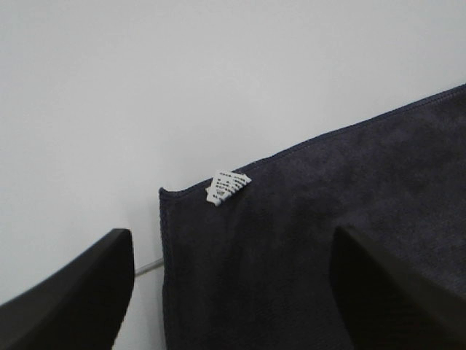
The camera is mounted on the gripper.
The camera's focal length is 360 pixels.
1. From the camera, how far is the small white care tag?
22.1 centimetres.
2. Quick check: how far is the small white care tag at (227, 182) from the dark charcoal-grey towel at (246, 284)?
6.2 centimetres.
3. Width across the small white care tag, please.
2.3 centimetres.
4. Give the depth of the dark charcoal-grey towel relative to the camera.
18.6 centimetres.
